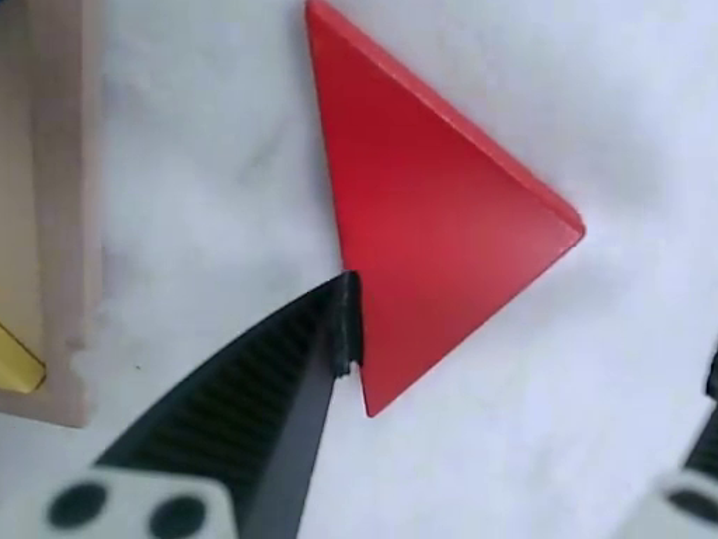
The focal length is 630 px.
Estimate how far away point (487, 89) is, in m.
0.118
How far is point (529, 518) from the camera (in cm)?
17.0
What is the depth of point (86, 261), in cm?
13.6
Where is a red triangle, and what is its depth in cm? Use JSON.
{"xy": [448, 226], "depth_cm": 12.1}
